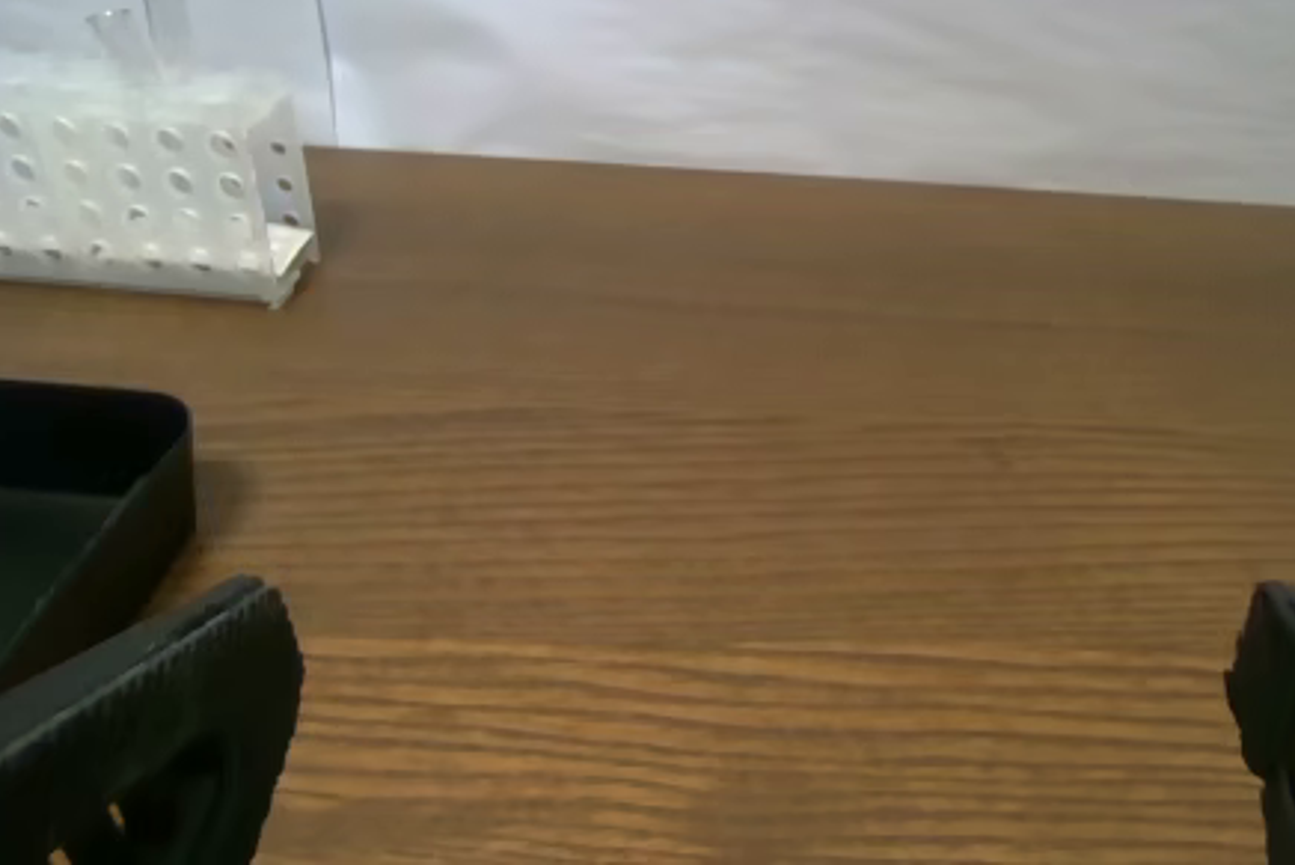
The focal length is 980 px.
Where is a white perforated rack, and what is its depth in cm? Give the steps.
Pixel: (37, 170)
Endpoints: (57, 281), (75, 59)
Size in pixels = sqrt((75 - 57)^2 + (281 - 59)^2) = 223 px
Actual size ≈ 10.1 cm
Depth = focal length * actual size / size in pixels = 980 * 10.1 / 223 = 44.4 cm
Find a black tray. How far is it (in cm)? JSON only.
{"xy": [4, 491], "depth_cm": 33.6}
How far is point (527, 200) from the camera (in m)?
0.574
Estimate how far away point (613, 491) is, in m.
0.371
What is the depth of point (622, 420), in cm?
40.8
